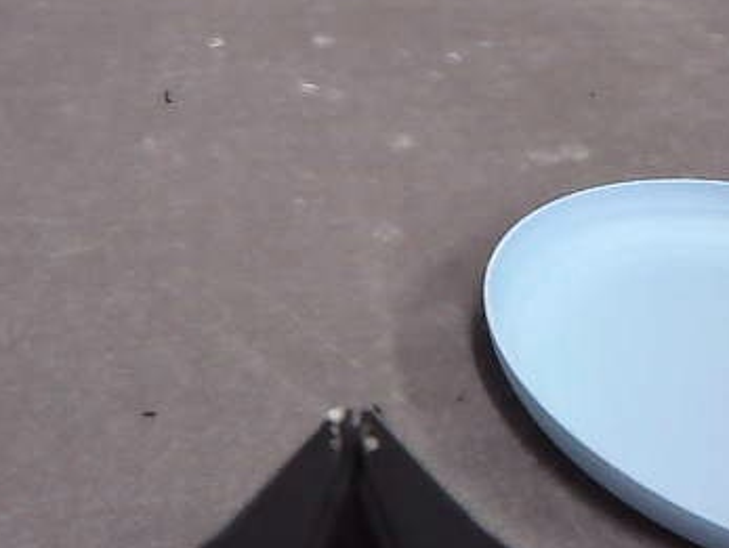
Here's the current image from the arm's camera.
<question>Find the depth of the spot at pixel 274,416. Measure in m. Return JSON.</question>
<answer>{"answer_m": 0.30}</answer>
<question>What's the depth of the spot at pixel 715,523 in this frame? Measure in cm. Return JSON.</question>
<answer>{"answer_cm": 25}</answer>
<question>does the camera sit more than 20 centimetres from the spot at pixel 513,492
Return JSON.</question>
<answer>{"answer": true}</answer>
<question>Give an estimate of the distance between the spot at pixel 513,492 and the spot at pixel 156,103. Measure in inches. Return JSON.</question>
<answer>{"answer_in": 12}</answer>
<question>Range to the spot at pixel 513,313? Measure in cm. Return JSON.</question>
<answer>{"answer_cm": 34}</answer>
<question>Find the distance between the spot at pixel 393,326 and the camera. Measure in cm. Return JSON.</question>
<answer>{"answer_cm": 35}</answer>
